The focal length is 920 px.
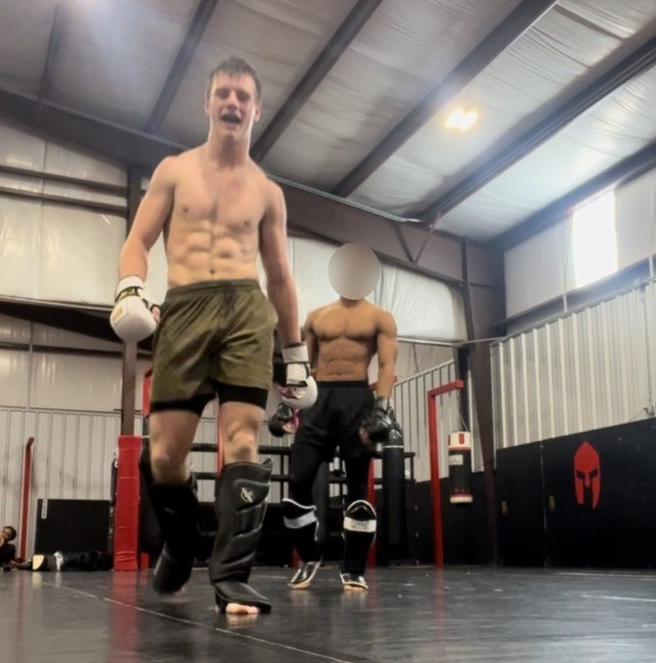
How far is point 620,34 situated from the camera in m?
5.78

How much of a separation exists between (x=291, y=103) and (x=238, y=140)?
5.19 meters

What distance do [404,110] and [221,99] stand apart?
16.7ft

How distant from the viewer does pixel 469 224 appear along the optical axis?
8.66m

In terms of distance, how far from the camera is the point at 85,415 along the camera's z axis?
987 centimetres

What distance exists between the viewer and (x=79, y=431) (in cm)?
977

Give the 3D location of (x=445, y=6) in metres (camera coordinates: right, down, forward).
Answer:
(0.73, -2.03, 5.75)

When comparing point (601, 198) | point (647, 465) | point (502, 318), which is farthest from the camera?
point (502, 318)

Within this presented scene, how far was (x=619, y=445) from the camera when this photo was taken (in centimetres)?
569

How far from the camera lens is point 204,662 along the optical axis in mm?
1195

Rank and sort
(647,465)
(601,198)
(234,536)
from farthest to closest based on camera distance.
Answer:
1. (601,198)
2. (647,465)
3. (234,536)

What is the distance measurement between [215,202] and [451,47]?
14.7 ft

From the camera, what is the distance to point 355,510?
10.4 feet

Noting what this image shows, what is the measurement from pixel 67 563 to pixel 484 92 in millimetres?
4359

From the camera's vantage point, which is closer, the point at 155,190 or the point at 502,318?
the point at 155,190

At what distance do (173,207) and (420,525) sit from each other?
22.7 feet

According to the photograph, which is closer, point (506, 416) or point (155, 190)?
point (155, 190)

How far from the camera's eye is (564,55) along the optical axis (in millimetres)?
6031

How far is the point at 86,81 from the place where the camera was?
755 cm

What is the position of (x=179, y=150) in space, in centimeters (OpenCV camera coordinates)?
(-136, -166, 845)

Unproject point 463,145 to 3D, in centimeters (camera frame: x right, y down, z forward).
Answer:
(107, -147, 727)

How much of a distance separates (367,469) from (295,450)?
0.26 m

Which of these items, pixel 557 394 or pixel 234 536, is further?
pixel 557 394
